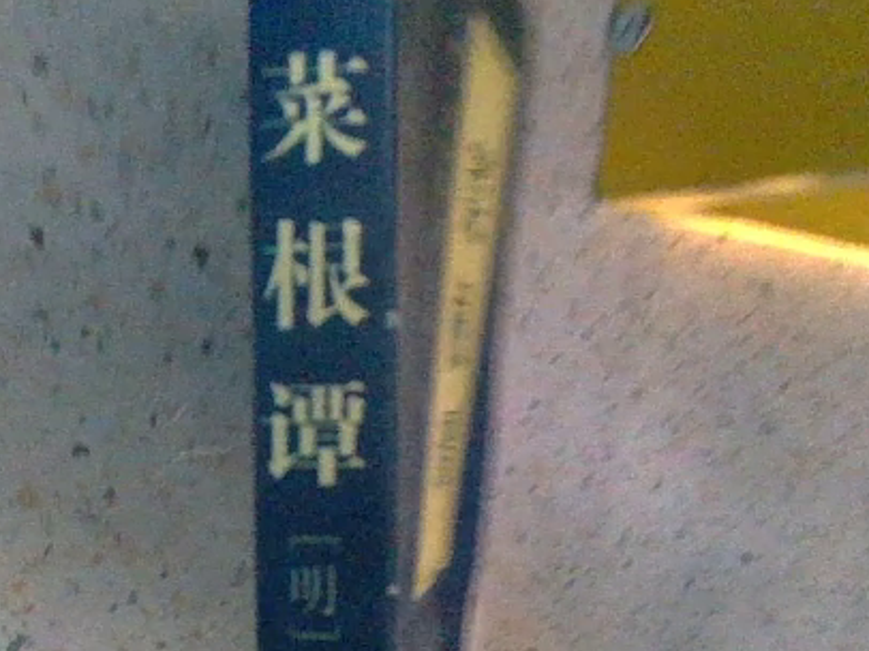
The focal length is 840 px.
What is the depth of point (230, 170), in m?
0.147
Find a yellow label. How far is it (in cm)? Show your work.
Position in the image: (452, 425)
Endpoints: (439, 573), (494, 34)
Size in pixels = sqrt((494 - 439)**2 + (573 - 34)**2) = 542 px
Physical size ~ 9.2 cm
Distance from the camera = focal length * physical size / size in pixels = 840 * 9.2 / 542 = 14.3 cm
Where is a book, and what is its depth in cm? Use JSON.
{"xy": [386, 33], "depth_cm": 4.6}
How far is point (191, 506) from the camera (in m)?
0.153
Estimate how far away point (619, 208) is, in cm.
18.9
